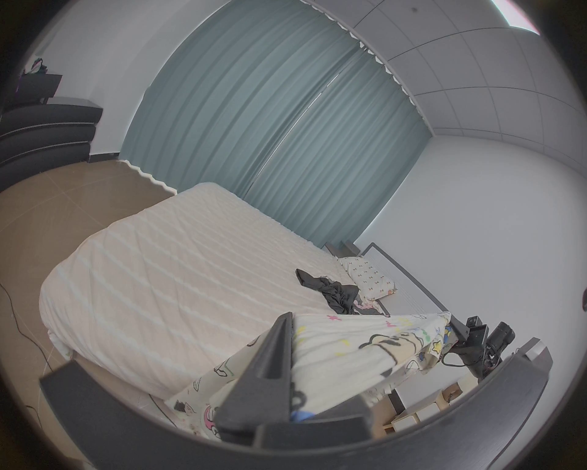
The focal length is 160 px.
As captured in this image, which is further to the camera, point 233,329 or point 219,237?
point 219,237

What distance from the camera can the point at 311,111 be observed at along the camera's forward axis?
1445 mm

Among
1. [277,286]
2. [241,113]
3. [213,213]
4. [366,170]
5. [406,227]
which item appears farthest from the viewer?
[366,170]

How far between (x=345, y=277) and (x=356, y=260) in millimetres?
435

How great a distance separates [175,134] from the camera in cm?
127.8

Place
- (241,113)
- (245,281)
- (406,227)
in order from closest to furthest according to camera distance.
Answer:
(245,281) → (241,113) → (406,227)

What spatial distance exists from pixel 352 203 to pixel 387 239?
0.66 m

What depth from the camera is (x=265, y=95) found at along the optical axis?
128.7 centimetres

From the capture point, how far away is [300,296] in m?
0.76

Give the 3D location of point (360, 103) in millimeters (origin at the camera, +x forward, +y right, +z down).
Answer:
(1469, 818, -1568)

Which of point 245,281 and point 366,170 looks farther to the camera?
point 366,170

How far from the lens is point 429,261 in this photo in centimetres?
126.5

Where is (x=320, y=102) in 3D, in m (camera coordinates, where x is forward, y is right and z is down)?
(1.412, 0.306, -1.447)

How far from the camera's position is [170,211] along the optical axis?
0.62 metres

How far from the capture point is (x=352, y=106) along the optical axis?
57.99 inches

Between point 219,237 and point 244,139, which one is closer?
point 219,237

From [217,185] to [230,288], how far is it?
1.17 meters

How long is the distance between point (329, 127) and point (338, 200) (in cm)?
88.8

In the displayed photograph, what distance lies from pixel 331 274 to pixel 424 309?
939 mm

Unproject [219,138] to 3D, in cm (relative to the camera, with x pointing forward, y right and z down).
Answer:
(140.7, -76.1, -100.3)

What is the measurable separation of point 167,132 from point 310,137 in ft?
5.17

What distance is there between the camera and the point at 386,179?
1.97 m

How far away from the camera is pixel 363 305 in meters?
1.08
